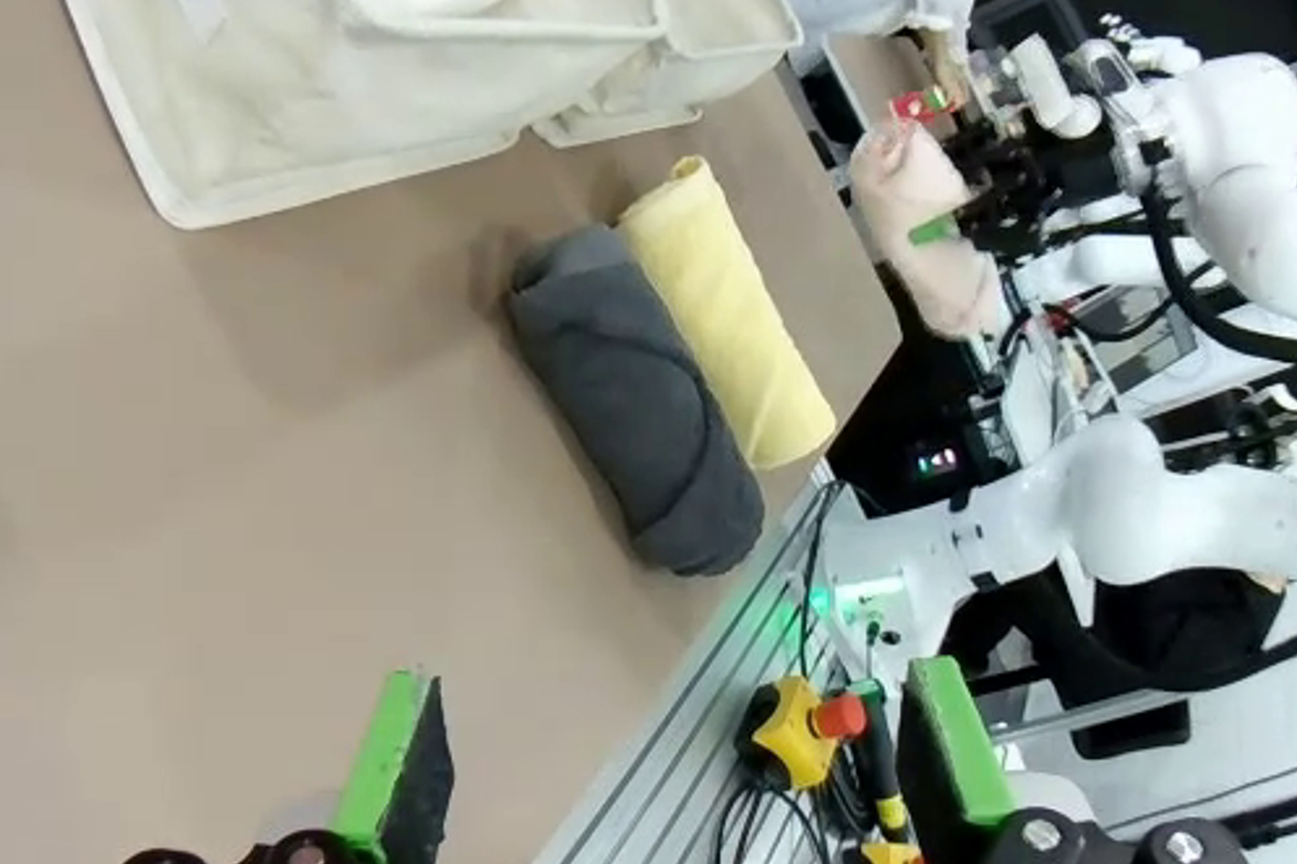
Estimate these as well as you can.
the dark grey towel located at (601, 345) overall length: 205 mm
